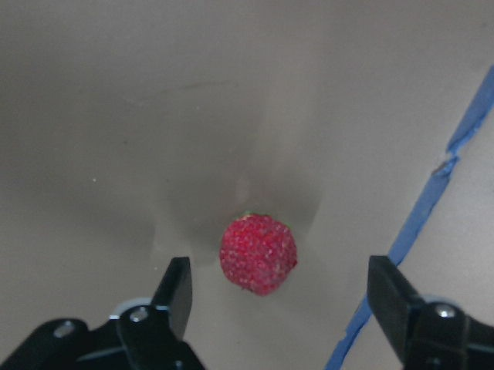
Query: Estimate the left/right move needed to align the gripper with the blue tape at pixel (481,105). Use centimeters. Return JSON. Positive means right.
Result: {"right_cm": 7.9}
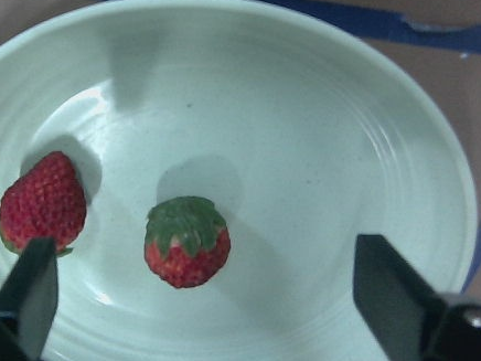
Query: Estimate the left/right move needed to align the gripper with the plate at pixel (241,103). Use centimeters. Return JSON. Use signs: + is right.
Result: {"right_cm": 1.2}
